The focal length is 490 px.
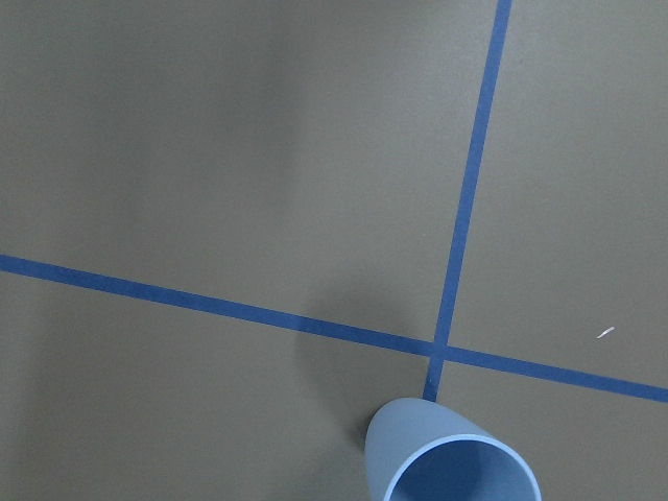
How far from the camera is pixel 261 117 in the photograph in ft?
1.06

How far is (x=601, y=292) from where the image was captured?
1.149ft

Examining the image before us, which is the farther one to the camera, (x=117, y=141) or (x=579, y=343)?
(x=579, y=343)

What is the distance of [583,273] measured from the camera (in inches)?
13.73

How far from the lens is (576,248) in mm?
348

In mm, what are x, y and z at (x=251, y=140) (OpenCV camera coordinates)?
(-55, -75, 321)

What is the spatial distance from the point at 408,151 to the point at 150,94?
0.17 metres

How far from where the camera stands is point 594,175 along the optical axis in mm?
350

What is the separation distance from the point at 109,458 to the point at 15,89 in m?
0.24

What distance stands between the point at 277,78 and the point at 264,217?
0.09m

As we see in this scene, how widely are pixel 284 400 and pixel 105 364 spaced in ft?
0.38

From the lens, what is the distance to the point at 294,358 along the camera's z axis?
32.3cm

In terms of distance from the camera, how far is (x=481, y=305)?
1.113 feet

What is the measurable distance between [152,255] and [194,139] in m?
0.08

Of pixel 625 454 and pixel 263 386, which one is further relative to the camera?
pixel 625 454

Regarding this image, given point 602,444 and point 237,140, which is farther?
point 602,444

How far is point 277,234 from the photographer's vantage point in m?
0.32

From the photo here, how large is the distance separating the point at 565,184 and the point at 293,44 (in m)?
0.21

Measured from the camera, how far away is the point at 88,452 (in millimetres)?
307

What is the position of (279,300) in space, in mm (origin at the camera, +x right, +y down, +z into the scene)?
(-37, 31, 322)

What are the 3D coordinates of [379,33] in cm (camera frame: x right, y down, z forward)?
(3.1, -15.0, 33.2)
